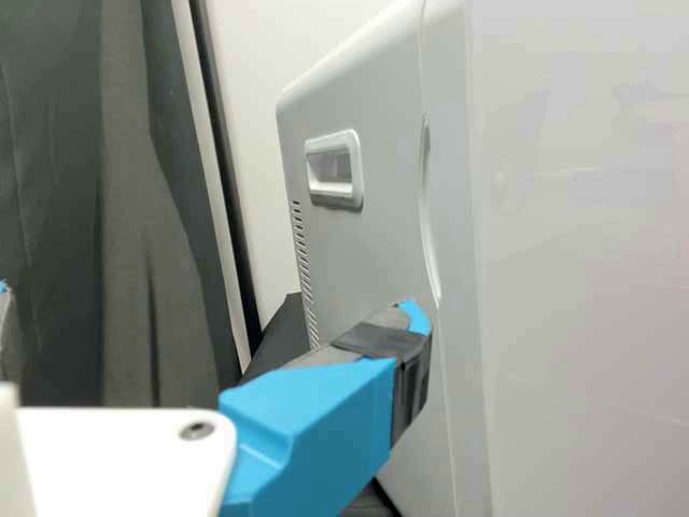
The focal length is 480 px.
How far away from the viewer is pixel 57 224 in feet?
2.395

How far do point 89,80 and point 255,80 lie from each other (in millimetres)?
262

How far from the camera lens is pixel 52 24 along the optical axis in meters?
0.706

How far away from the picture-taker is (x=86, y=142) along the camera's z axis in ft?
2.419

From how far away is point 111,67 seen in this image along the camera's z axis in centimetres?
73.3

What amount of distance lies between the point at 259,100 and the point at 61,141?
1.057 feet

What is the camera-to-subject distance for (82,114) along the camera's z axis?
2.401 feet

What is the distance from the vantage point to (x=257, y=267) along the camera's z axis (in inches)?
36.91

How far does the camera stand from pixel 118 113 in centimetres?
73.9

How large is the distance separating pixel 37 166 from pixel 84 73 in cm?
15.4

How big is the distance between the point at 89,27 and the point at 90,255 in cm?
34.0

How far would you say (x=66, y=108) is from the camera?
0.723 meters

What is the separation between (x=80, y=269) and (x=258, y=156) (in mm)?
352

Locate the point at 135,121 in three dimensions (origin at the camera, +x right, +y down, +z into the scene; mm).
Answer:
(-318, -214, 748)

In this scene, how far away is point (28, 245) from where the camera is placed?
716 millimetres

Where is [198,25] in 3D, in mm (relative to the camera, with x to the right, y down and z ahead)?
(-246, -402, 835)

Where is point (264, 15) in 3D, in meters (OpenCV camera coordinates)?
(-0.133, -0.418, 0.832)

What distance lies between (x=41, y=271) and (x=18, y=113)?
9.02 inches
